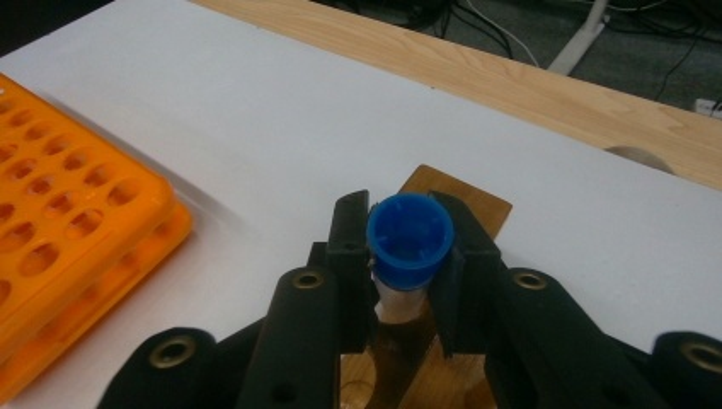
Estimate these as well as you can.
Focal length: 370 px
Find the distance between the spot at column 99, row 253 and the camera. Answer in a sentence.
The depth at the spot at column 99, row 253 is 17.0 cm.
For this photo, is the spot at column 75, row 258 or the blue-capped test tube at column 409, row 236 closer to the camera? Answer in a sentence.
In this photo, of the spot at column 75, row 258 and the blue-capped test tube at column 409, row 236, the one closer to the camera is the blue-capped test tube at column 409, row 236.
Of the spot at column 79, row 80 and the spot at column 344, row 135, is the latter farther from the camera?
No
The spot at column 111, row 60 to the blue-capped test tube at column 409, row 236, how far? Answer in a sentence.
The spot at column 111, row 60 and the blue-capped test tube at column 409, row 236 sit about 39.5 cm from each other.
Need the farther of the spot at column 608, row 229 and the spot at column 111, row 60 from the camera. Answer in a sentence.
Of the spot at column 608, row 229 and the spot at column 111, row 60, the more distant from the viewpoint is the spot at column 111, row 60.
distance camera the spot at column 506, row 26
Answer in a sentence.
The image puts the spot at column 506, row 26 at a depth of 146.9 cm.
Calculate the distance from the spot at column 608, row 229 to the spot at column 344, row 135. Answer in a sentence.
In the real scene, the spot at column 608, row 229 and the spot at column 344, row 135 are separated by 17.6 cm, point to point.
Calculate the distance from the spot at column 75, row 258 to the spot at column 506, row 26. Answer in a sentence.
Measured point to point, the spot at column 75, row 258 and the spot at column 506, row 26 are 165.7 cm apart.
